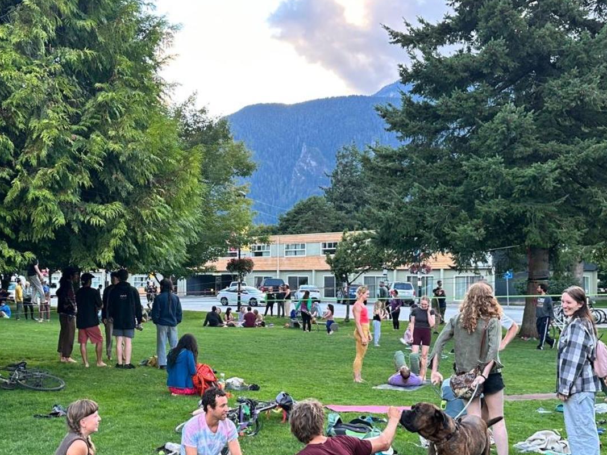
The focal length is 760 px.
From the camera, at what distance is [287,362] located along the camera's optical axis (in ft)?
57.3

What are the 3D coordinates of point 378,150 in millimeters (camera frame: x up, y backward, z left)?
(2691, -27751, -2600)

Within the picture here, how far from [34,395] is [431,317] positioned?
979 cm

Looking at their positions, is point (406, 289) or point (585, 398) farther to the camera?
point (406, 289)

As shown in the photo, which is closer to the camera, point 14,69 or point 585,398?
point 585,398

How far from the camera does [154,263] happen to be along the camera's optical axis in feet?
47.9

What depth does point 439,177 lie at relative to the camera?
84.7 ft

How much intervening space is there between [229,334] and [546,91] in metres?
12.8

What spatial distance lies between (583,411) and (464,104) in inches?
766

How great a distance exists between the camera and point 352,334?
27128 millimetres

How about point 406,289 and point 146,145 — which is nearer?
point 146,145

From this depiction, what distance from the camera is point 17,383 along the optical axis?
12.4 metres

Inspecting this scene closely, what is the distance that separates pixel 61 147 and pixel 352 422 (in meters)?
6.02

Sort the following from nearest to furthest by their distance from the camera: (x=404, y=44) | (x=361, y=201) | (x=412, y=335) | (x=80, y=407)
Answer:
(x=80, y=407) < (x=412, y=335) < (x=404, y=44) < (x=361, y=201)

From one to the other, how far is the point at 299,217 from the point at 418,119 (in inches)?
2090

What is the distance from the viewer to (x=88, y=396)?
11883 mm

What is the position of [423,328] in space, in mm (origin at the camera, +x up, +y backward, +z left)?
(-2223, -16833, -2601)

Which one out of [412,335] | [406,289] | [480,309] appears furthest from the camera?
[406,289]

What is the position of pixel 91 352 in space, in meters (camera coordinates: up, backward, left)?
(-2.99, -17.56, 5.07)

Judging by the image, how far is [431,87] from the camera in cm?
2742

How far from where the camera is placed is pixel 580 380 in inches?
282

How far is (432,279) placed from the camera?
144ft

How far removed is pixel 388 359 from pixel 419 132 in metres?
10.8
